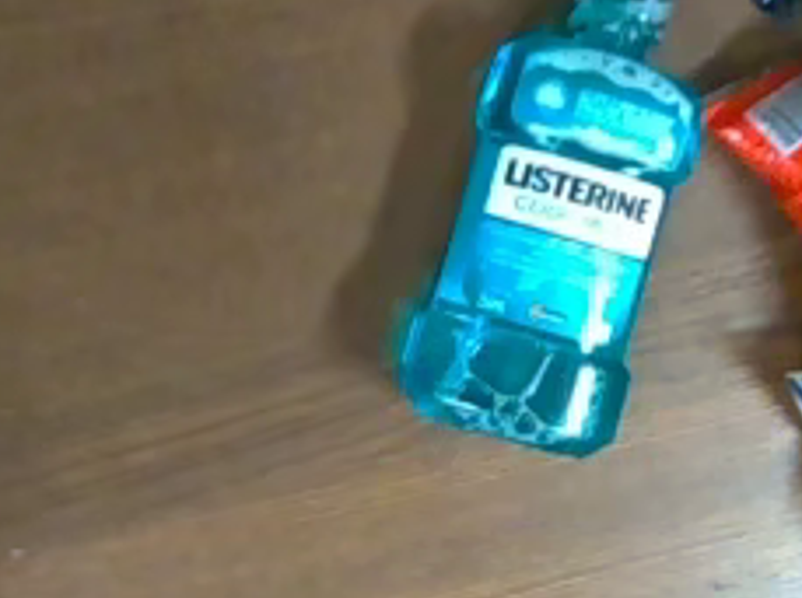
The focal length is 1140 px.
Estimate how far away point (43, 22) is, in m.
0.392
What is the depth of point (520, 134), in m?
0.377
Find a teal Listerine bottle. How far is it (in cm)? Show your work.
Location: (523, 323)
Edges: (475, 158), (663, 213)
Size in pixels = √((663 - 475)² + (213 - 158)²) = 196 px
Real size ≈ 6.6 cm
Depth = focal length × real size / size in pixels = 1140 × 6.6 / 196 = 38.4 cm
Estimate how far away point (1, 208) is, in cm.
39.3
